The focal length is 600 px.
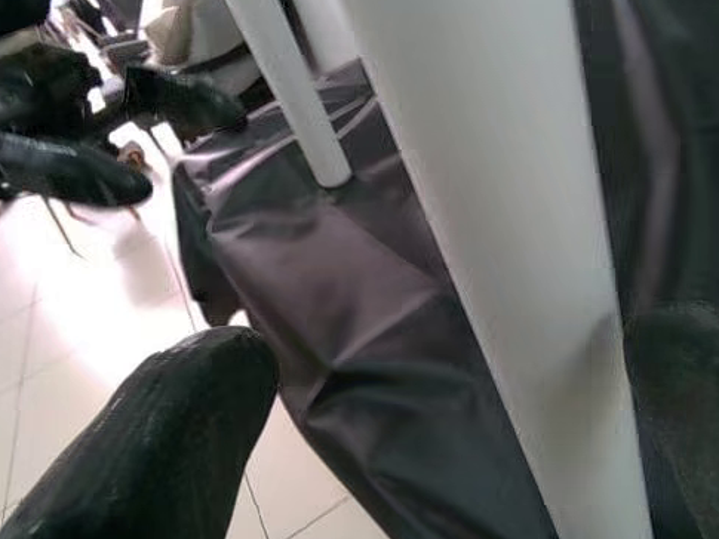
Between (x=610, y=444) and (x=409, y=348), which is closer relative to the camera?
(x=610, y=444)

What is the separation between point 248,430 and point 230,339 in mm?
13

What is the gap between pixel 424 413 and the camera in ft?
0.738

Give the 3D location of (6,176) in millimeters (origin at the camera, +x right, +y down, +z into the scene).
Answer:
(-179, -47, 320)

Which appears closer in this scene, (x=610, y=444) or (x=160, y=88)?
(x=610, y=444)

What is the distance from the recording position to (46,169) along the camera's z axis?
0.977 feet

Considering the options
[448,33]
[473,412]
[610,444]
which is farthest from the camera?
[473,412]

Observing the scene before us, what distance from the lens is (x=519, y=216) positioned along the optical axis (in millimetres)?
86

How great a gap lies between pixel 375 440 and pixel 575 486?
11.2 centimetres

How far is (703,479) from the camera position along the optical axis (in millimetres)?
75

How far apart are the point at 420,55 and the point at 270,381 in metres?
0.055

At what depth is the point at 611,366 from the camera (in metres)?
0.101

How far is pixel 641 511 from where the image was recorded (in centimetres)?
13.3

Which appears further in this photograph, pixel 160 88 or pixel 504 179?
pixel 160 88

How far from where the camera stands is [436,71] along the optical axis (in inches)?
3.07

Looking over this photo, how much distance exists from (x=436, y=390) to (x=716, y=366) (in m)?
0.166

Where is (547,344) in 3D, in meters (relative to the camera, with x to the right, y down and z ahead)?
(0.031, 0.012, 0.097)

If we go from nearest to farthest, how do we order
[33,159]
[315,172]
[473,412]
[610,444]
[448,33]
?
1. [448,33]
2. [610,444]
3. [473,412]
4. [33,159]
5. [315,172]

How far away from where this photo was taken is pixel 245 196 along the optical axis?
0.459 meters

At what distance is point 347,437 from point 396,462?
3.0 cm

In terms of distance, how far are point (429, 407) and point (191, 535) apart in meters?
0.167

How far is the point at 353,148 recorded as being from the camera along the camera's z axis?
471 millimetres

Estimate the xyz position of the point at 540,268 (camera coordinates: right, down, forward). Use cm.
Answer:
(2.8, 0.0, 9.0)
